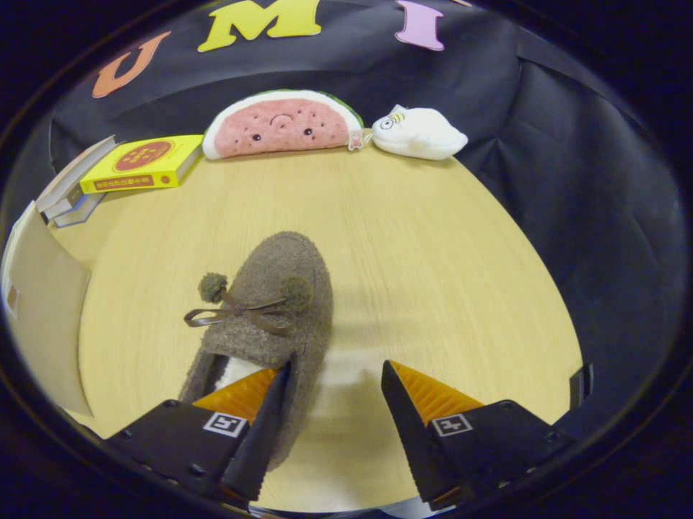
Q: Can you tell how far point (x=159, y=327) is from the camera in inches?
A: about 6.5 inches
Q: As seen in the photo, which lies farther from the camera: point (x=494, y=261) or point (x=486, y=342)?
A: point (x=494, y=261)
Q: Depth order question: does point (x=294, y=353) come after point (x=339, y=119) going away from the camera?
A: nope
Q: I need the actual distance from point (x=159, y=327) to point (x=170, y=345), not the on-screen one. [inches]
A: about 1.1 inches
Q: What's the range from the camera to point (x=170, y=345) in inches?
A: about 6.1 inches
